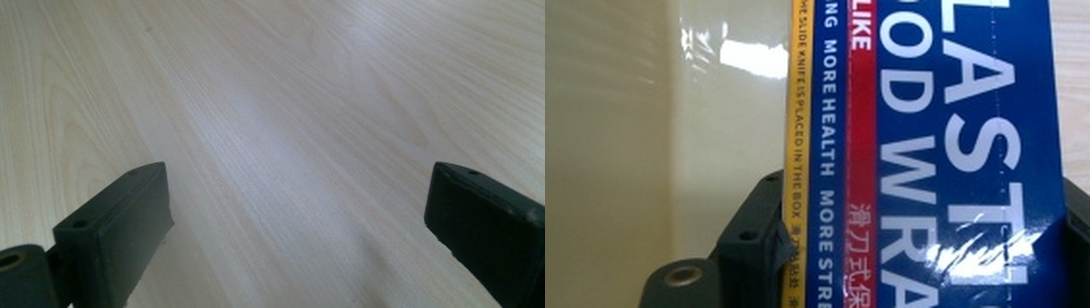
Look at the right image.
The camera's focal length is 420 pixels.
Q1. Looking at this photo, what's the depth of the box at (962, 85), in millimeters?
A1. 83 mm or so.

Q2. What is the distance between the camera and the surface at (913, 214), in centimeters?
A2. Maybe 7.8 cm.

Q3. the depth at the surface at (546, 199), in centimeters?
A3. Estimated at 14.7 cm.

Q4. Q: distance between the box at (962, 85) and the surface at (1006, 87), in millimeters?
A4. 9 mm

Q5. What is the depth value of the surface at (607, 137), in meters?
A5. Maybe 0.189 m.

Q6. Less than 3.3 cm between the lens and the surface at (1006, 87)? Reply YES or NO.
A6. NO

